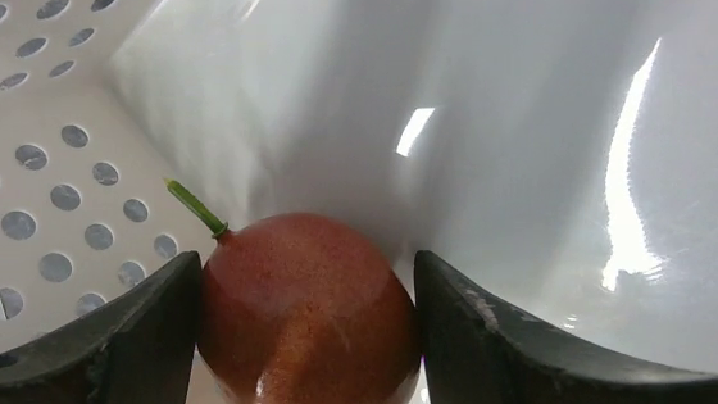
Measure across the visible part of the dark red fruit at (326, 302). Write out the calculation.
Actual size ≈ 5.1 cm
Edge pixels: (202, 325), (403, 288)
Apparent size = √((403 - 202)² + (325 - 288)²) = 204 px
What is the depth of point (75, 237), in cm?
14.4
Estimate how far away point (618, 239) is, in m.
0.123
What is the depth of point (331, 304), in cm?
11.6
